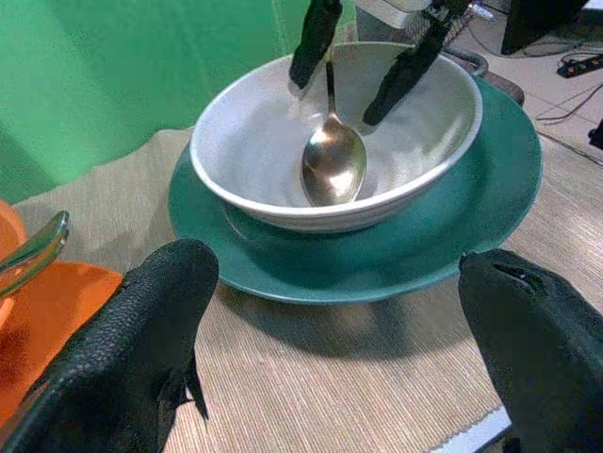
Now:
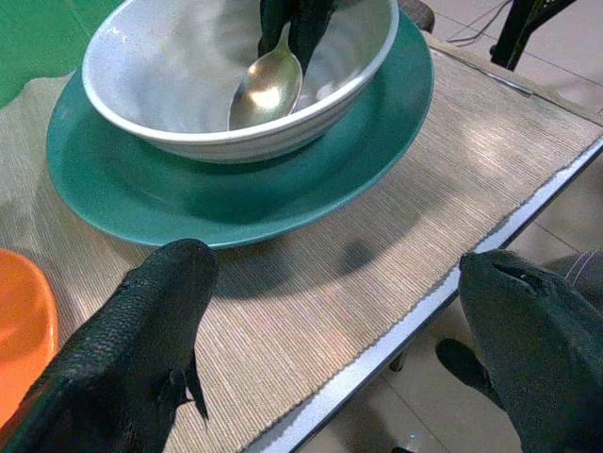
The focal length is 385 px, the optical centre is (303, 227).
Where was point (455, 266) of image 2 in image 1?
hidden
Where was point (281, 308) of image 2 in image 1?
[366, 373]
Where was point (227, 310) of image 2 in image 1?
[312, 365]
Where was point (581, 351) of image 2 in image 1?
on the gripper
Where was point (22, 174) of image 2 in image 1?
[140, 210]
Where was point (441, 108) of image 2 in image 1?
[544, 191]
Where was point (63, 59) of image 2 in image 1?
[187, 116]
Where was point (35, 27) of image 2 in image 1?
[172, 89]
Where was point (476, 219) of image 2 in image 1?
hidden
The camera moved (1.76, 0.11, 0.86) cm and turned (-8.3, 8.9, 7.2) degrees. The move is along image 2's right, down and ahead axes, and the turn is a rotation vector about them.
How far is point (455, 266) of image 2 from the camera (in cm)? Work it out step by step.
Same point in image 1: hidden, so can't triangulate
Depth ≈ 17.6 cm
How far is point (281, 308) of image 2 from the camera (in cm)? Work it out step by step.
Same point in image 1: (366, 373)
Lens distortion: small
Corrected for the turn = (366, 373) rotated by (8.3, -8.9, -7.2) degrees = (318, 306)
Disparity in x = 318 − 281 = 37 px
Pixels from centre = 318 − 303 = 15 px
Depth = (focal length × move right − pixels from centre × move ahead) / disparity = (385 × 1.76 − 15 × 0.86) / 37 = (677.6 − 12.9) / 37 = 664.7 / 37 = 18.0 cm
